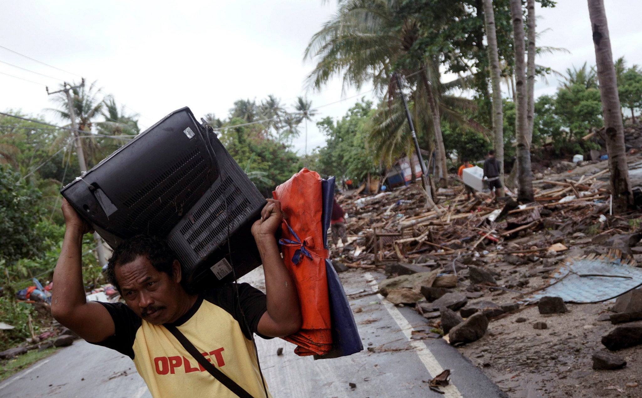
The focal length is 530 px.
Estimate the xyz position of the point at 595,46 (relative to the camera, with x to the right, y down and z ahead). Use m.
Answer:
(5.34, -2.96, 10.31)

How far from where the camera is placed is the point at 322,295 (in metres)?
2.04

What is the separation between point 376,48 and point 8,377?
2026cm

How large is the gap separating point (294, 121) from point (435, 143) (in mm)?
35526

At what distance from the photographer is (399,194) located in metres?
28.7

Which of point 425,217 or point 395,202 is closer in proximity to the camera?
point 425,217

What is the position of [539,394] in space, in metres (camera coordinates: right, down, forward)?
(1.51, 1.36, 3.68)

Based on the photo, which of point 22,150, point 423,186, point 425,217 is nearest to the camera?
point 425,217

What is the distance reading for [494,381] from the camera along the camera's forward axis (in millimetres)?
4098

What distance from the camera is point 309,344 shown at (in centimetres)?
205

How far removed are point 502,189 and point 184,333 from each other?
17128 mm

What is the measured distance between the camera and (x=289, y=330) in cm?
202

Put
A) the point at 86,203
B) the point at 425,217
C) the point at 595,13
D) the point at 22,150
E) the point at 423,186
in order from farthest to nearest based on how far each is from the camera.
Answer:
the point at 22,150, the point at 423,186, the point at 425,217, the point at 595,13, the point at 86,203

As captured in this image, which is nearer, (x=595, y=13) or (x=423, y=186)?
(x=595, y=13)

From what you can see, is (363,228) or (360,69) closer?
(363,228)

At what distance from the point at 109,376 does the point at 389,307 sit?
372 centimetres

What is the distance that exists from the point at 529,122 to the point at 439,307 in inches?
550

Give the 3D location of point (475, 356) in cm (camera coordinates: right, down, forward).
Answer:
(140, 143, 481)

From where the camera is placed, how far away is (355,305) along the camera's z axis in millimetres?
8031

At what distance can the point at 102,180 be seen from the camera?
200cm

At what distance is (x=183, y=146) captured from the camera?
2.08 metres

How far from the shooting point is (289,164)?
1658 inches

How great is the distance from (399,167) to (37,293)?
29304 mm
